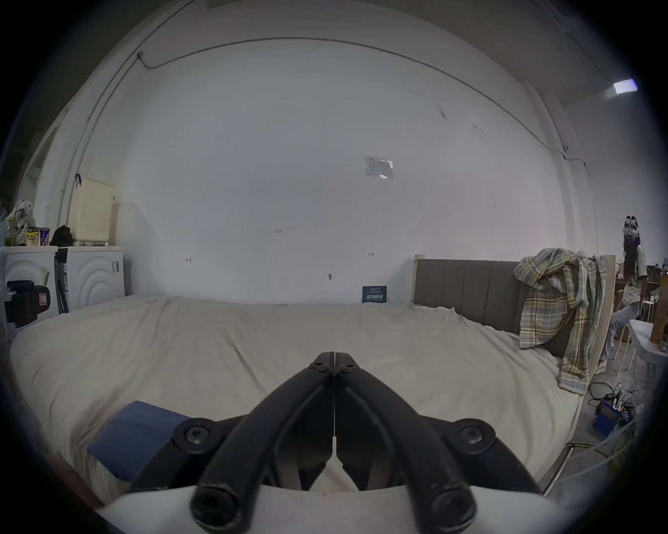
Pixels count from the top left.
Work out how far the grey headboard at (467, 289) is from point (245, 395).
925 mm

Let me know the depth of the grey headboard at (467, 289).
771 mm

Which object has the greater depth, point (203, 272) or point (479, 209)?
Point (479, 209)

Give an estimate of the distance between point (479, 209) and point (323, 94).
1696 mm

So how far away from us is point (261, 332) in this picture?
676 mm

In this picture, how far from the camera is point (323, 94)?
1193 mm

